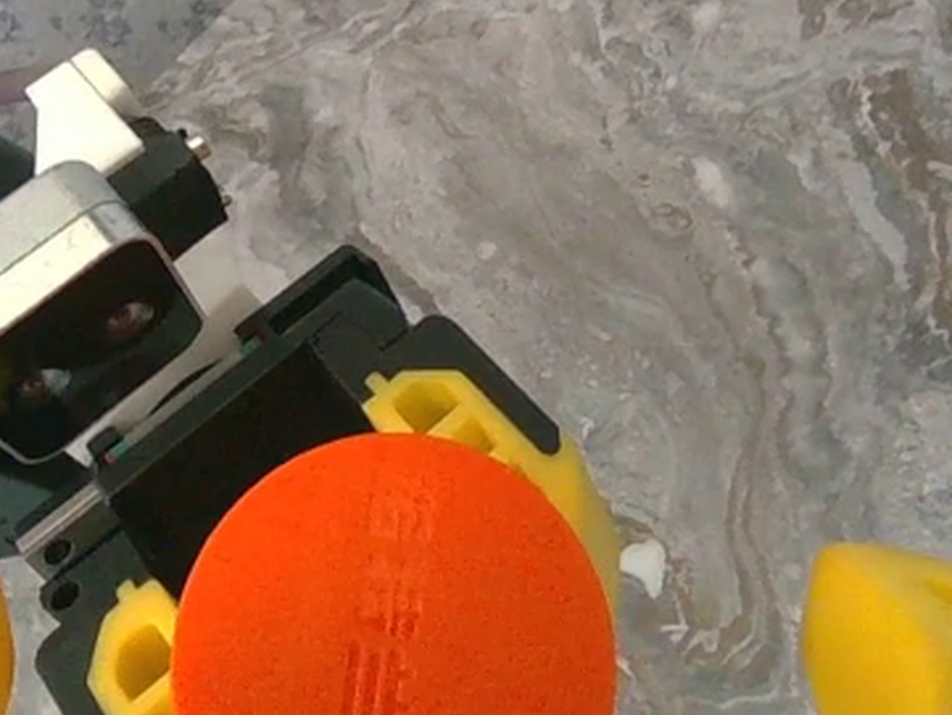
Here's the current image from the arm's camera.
Input: If a sheet were pulled sideways across the picture so it covered the marble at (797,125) before the orange cap at (394,634), which side would it come from, right or left?
Output: Right
Input: If the orange cap at (394,634) were perfectly sharp in this shot, would any blur on the marble come from it being behind the focus or in front of the focus?
Output: Behind the focus
Input: Drawing a vertical line through the marble, how many of the orange cap at (394,634) and the marble lie strictly to its right in the picture: none or one?
Output: None
Input: Applying a synthetic depth-of-field filter focused right near the lens, which would lose more detail, the orange cap at (394,634) or the marble?
Output: The marble
